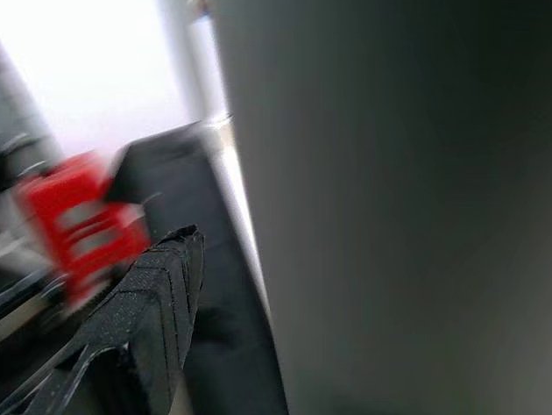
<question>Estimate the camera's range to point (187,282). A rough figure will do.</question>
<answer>87 mm.</answer>
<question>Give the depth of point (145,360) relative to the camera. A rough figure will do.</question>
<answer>64 mm.</answer>
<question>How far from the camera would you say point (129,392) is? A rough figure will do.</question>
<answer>62 mm.</answer>
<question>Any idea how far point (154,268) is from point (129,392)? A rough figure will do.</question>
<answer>26 mm.</answer>
